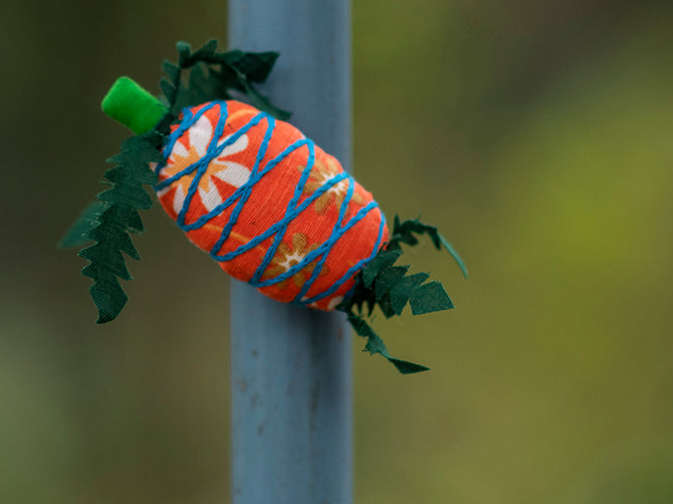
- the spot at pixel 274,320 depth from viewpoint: 21 in.
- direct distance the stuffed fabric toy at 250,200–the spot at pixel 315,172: 1 in.
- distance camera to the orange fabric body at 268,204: 19 in.
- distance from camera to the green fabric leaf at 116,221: 19 in.
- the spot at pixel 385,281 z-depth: 20 in.
